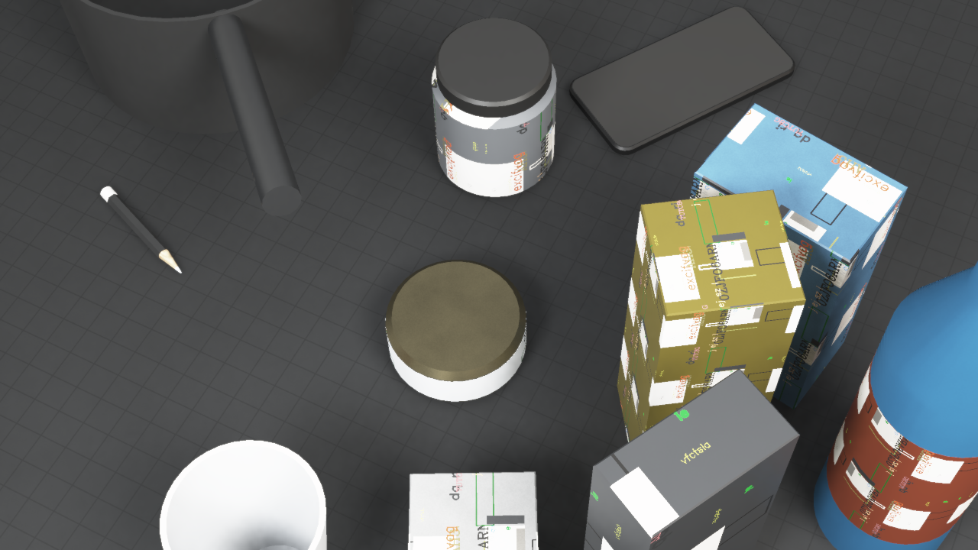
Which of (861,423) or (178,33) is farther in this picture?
(178,33)

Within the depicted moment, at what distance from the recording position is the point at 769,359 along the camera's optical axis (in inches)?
26.77

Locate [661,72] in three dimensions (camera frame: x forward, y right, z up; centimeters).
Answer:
(94.7, 12.0, 14.1)

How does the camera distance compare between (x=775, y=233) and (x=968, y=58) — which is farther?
(x=968, y=58)

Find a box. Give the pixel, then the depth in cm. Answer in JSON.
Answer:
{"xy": [706, 302], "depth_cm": 63.3}

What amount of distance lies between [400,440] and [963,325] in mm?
350

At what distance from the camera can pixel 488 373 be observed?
0.80 metres

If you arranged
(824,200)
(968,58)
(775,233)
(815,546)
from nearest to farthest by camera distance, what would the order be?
(775,233) → (824,200) → (815,546) → (968,58)

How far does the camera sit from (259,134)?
0.76 m

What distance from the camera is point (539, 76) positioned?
0.83 meters

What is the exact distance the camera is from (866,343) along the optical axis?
83.8 cm

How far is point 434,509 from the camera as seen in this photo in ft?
2.30

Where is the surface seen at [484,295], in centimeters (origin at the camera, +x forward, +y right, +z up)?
(82.1, -0.3, -1.2)

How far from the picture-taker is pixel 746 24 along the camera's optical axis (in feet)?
3.18

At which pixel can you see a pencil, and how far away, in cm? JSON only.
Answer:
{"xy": [138, 226], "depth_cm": 88.5}

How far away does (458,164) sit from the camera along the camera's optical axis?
879 mm

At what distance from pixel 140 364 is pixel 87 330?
0.146ft

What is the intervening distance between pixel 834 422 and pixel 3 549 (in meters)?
0.49

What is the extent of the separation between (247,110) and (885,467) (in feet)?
1.31
